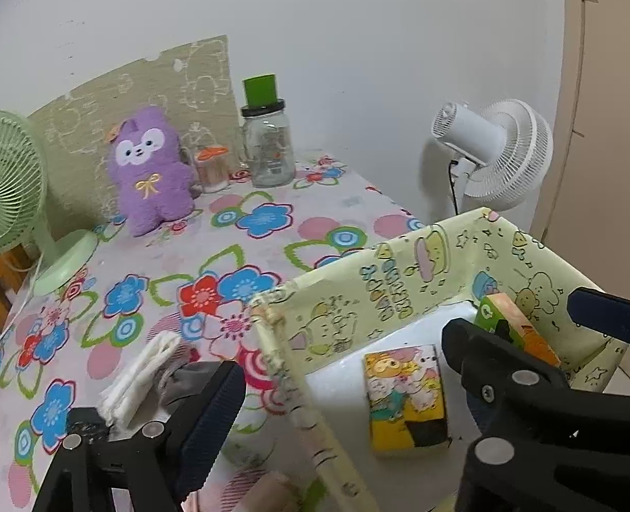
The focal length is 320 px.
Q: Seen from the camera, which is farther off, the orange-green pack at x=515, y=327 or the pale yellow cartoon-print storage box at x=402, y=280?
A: the pale yellow cartoon-print storage box
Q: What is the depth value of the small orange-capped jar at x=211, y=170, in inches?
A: approximately 20.7 in
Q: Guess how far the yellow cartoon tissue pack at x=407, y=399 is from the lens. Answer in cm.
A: approximately 17.7 cm
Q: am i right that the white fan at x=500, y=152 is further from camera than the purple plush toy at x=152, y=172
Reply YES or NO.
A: YES
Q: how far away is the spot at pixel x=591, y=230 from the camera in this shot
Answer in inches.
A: approximately 31.3 in
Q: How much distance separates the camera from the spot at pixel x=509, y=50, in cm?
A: approximately 65.5 cm
